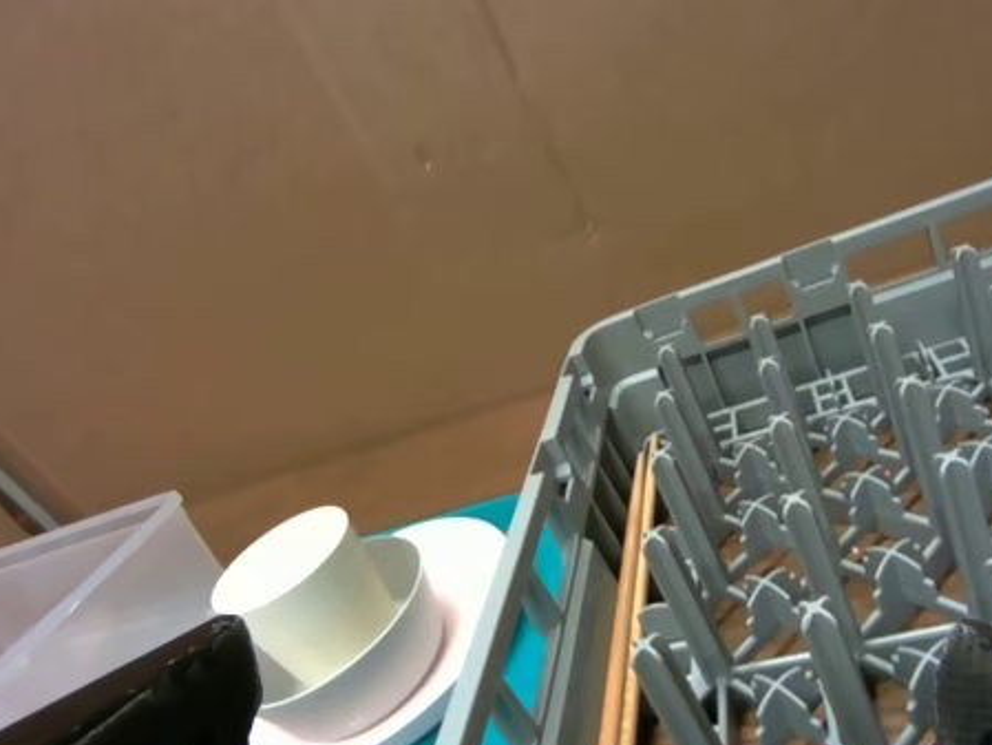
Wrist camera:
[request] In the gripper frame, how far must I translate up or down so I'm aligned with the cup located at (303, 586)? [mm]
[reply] It's 156 mm down in the gripper's frame.
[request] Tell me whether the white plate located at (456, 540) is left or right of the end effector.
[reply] Left.
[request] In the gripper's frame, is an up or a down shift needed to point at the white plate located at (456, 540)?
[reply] Shift down.
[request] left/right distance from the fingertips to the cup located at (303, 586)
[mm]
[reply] That's 141 mm to the left.
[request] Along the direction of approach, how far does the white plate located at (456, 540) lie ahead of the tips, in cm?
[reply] About 31.0 cm, forward only.
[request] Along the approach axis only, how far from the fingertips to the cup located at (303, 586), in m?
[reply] 0.202 m or so.
